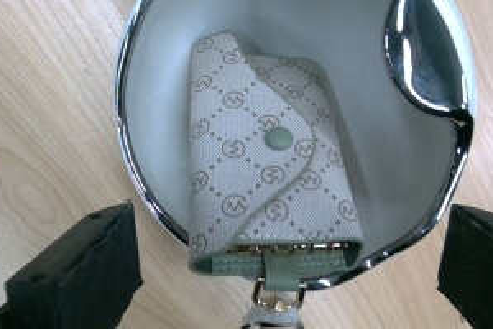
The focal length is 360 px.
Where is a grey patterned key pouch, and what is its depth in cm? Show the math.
Position in the image: (276, 234)
Edge pixels: (191, 196), (350, 196)
Span in the image = 350 - 191 = 159 px
True span ≈ 5.9 cm
Distance from the camera = focal length · true span / span in the image = 360 · 5.9 / 159 = 13.4 cm
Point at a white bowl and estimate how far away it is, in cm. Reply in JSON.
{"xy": [390, 46], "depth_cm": 10.4}
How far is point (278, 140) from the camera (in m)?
0.134
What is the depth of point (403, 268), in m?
0.254
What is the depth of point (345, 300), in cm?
24.3
